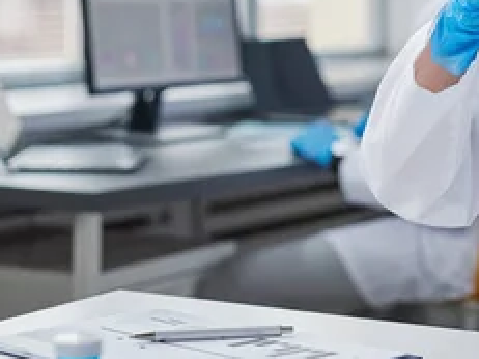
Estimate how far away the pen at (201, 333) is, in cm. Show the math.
Opposite edges: (133, 338), (293, 330)
Actual span across the line of sight ~ 15.7 cm
Apparent span = sqrt((293 - 133)**2 + (338 - 330)**2) = 160 px
Focal length ~ 1510 px
Depth = focal length * actual span / apparent span = 1510 * 15.7 / 160 = 148.2 cm
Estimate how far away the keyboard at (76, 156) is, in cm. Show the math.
Opposite edges: (8, 158), (146, 158)
Actual span across the line of sight ~ 27.1 cm
Apparent span = 146 - 8 = 138 px
Depth = focal length * actual span / apparent span = 1510 * 27.1 / 138 = 296.5 cm
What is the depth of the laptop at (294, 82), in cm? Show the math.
Opposite edges: (241, 41), (333, 109)
Actual span across the line of sight ~ 30.4 cm
Apparent span = sqrt((333 - 241)**2 + (109 - 41)**2) = 114 px
Depth = focal length * actual span / apparent span = 1510 * 30.4 / 114 = 402.7 cm
